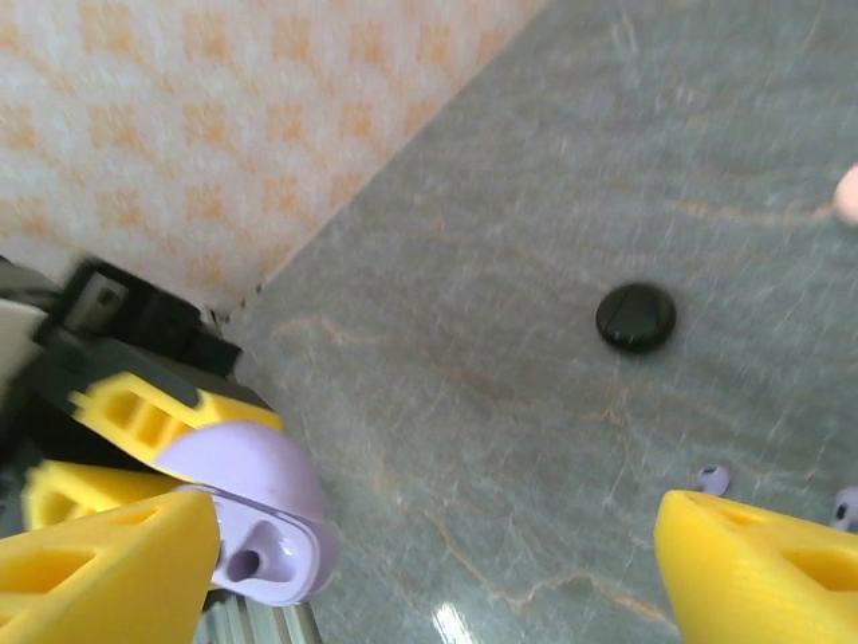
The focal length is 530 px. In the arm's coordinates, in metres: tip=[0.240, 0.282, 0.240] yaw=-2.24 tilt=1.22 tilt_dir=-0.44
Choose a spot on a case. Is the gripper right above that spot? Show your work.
Case: at (258, 526)
Going straight down, the gripper lands: below the image
Offset right in the image ≈ -0.054 m
Offset up in the image ≈ 0.008 m
Image right, in the arm's axes = (cos(yaw), sin(yaw)) = (cos(-2.24), sin(-2.24)) = (-0.620, -0.784)
Image up, in the arm's axes = (-sin(yaw), cos(yaw)) = (0.784, -0.620)
Move = offset right × image right + offset up × image up = -0.054 × (-0.620, -0.784) + 0.008 × (0.784, -0.620) = (0.040, 0.037) m
New position = tip + move = (0.240, 0.282) + (0.040, 0.037) = (0.280, 0.319) m
Length of the move = √(0.040² + 0.037²) = 0.054 m
Lined up (within 0.02 m)? 0.054 ≥ 0.02, so no
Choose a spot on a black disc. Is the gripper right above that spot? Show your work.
Black disc: at (636, 317)
Going straight down, the gripper lands: below the image
Offset right in the image ≈ 0.024 m
Offset up in the image ≈ 0.177 m
Image right, in the arm's axes = (cos(yaw), sin(yaw)) = (cos(-2.24), sin(-2.24)) = (-0.620, -0.784)
Image up, in the arm's axes = (-sin(yaw), cos(yaw)) = (0.784, -0.620)
Move = offset right × image right + offset up × image up = 0.024 × (-0.620, -0.784) + 0.177 × (0.784, -0.620) = (0.124, -0.129) m
New position = tip + move = (0.240, 0.282) + (0.124, -0.129) = (0.364, 0.153) m
Length of the move = √(0.124² + (-0.129)²) = 0.179 m
Lined up (within 0.02 m)? 0.179 ≥ 0.02, so no
